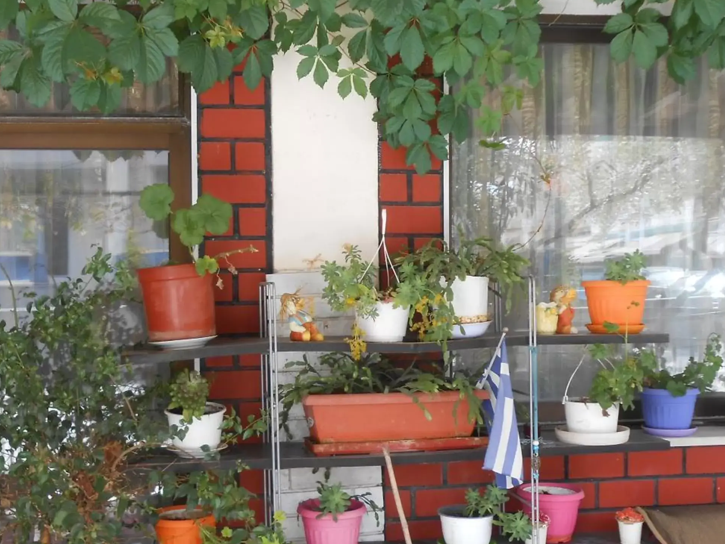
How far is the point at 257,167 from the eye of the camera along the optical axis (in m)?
2.69

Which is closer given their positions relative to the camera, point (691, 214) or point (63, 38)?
point (63, 38)

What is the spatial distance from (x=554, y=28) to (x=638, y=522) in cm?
158

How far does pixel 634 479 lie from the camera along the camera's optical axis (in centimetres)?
293

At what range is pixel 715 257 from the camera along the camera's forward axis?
123 inches

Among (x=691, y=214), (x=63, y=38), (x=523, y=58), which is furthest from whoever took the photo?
(x=691, y=214)

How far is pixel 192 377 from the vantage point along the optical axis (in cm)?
236

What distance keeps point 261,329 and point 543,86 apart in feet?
4.16

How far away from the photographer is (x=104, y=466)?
2264mm

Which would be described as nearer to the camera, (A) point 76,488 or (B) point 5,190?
(A) point 76,488

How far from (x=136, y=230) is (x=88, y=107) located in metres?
0.51

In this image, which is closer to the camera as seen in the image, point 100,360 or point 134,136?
point 100,360

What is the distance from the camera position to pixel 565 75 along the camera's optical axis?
3.04 metres

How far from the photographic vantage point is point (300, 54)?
2602mm

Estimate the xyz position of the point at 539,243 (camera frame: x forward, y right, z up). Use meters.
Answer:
(3.01, 0.58, 0.09)

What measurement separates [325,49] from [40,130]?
937 mm

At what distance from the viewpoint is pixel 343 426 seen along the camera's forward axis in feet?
8.02

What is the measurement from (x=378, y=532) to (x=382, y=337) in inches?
26.5

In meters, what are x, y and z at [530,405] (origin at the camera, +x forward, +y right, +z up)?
(2.75, 0.51, -0.41)

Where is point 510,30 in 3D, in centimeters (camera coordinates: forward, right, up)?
(260, 42, 68)

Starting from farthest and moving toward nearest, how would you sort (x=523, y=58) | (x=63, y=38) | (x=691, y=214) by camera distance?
(x=691, y=214)
(x=523, y=58)
(x=63, y=38)

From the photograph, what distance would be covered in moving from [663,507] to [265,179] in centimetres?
166

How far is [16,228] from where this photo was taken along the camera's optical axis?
107 inches
